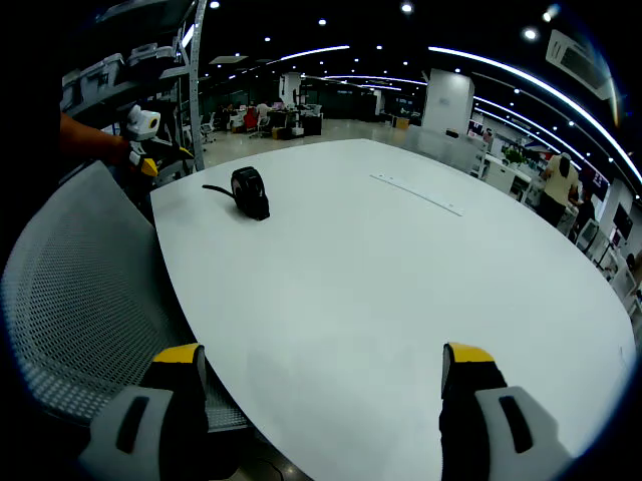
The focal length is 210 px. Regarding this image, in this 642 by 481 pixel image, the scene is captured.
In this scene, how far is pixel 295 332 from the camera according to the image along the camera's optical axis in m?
0.219

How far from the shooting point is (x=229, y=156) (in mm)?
3303

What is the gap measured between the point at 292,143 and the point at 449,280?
4.420 m

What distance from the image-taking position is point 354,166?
682 millimetres

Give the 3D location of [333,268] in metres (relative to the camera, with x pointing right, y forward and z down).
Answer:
(0.014, 0.300, 0.029)

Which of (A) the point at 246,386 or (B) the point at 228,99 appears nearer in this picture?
(A) the point at 246,386

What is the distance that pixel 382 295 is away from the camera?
0.266m

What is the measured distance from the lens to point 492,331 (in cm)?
21.3

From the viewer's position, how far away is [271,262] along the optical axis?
301mm

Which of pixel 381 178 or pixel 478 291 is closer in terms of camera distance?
pixel 478 291

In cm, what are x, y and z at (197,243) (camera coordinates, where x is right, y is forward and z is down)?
(-22.2, 32.5, -0.8)

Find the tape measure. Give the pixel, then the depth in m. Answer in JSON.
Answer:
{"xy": [249, 191], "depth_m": 0.361}

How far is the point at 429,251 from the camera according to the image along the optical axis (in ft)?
1.134

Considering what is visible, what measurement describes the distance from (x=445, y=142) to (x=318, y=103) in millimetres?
5709

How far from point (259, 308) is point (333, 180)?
42.2 centimetres

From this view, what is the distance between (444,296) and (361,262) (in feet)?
0.450

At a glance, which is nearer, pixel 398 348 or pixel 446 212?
pixel 398 348

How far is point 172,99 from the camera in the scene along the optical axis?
0.891m
